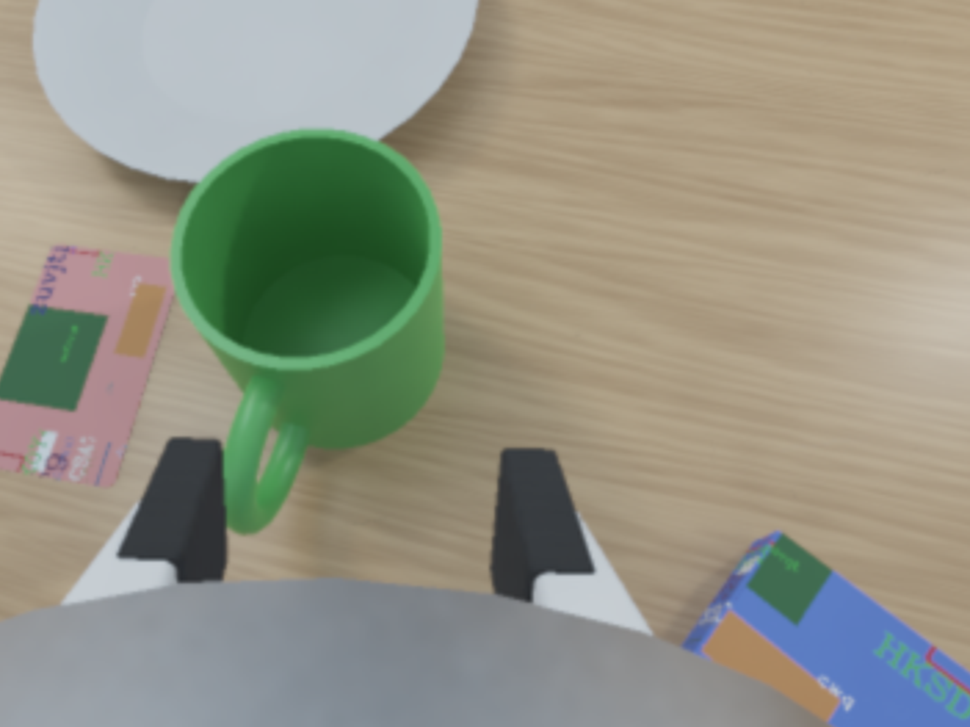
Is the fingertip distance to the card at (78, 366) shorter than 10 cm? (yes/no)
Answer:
No
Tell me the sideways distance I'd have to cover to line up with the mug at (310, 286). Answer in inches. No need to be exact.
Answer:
left: 1
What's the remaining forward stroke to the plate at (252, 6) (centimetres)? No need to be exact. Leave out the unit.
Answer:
29
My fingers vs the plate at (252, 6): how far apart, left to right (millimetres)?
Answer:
left: 56
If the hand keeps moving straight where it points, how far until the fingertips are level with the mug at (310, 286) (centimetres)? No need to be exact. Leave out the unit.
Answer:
19
